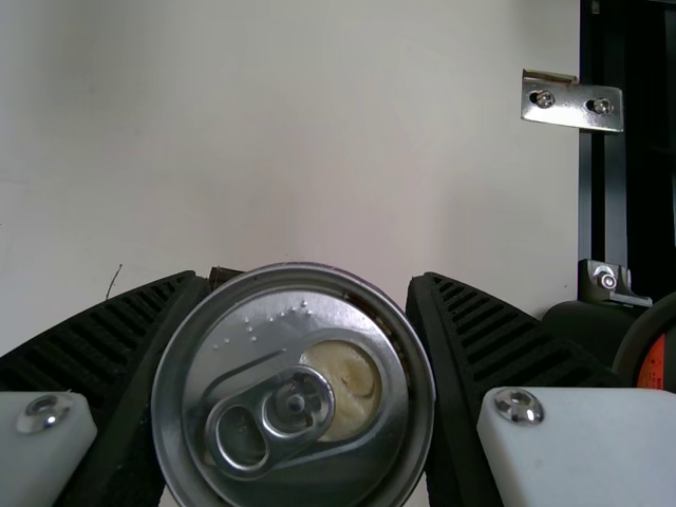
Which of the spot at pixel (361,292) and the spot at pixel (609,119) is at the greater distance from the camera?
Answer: spot at pixel (609,119)
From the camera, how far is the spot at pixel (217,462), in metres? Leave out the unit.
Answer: 0.079
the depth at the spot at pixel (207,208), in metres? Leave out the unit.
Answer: 0.253
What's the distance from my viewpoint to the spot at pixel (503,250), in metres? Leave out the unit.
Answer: 0.252
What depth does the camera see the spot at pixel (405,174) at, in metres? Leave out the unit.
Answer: 0.261
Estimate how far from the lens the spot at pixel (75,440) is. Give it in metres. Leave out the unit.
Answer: 0.066
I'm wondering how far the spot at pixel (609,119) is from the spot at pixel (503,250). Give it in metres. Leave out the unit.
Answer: 0.123
